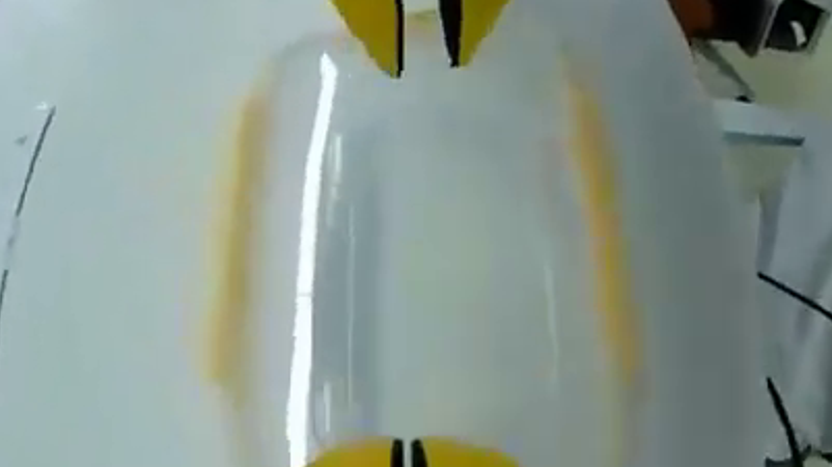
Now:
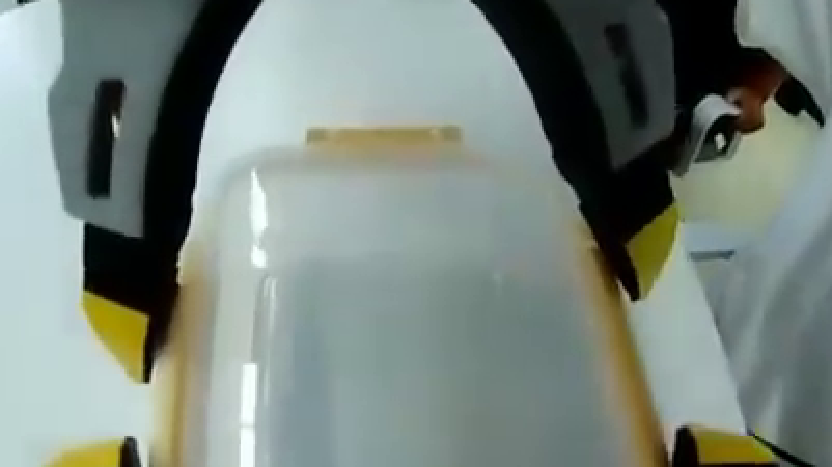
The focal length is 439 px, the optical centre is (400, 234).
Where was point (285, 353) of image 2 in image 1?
[335, 203]
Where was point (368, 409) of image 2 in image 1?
[400, 246]
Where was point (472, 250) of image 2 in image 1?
[496, 112]
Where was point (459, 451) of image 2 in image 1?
[474, 283]
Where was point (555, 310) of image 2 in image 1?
[569, 167]
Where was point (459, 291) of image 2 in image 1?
[483, 148]
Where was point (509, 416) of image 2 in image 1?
[519, 256]
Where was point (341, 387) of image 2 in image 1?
[379, 227]
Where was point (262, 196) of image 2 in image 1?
[316, 76]
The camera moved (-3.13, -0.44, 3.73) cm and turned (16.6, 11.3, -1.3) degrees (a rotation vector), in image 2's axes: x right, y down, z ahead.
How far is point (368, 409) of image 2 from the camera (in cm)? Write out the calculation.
Same point in image 1: (400, 246)
Lens distortion: too large to triangulate
Depth ≈ 17.7 cm
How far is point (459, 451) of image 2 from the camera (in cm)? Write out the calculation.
Same point in image 1: (474, 283)
Lens distortion: too large to triangulate
Depth ≈ 16.8 cm
